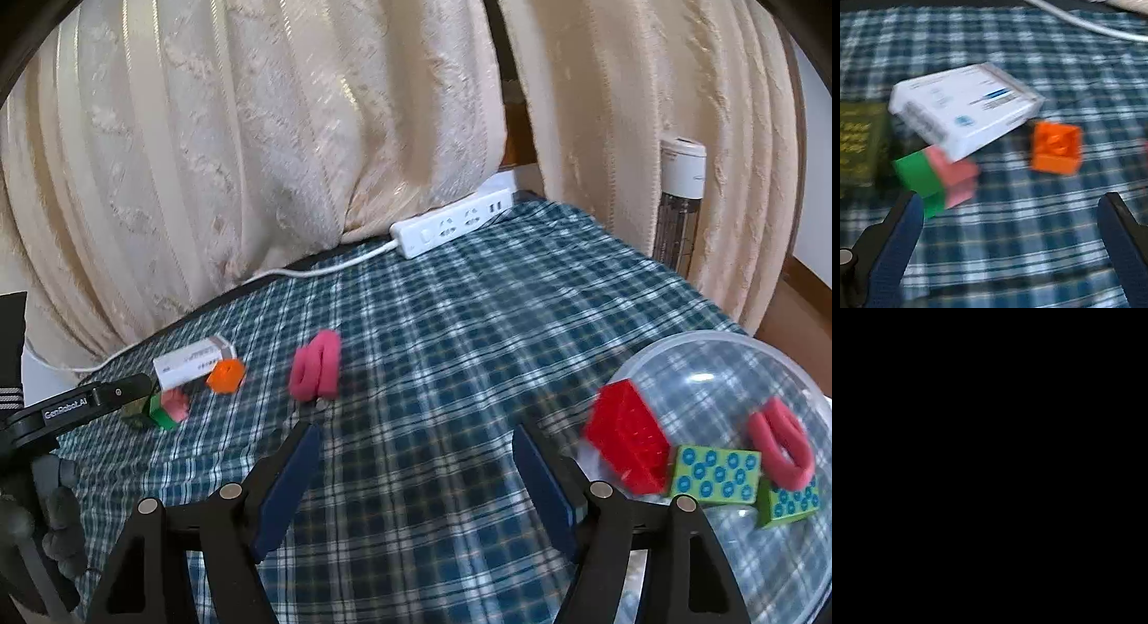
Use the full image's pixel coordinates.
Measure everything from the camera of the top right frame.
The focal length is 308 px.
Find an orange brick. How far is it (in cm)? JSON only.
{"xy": [1056, 148], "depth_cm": 21.4}
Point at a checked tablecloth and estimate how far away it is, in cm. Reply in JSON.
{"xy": [1007, 299], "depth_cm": 15.8}
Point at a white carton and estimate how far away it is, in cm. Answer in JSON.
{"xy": [964, 105], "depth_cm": 19.6}
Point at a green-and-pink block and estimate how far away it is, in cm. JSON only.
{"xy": [934, 175], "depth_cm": 17.5}
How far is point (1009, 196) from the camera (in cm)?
20.7
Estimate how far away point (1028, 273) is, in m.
0.17
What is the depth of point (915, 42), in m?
0.30
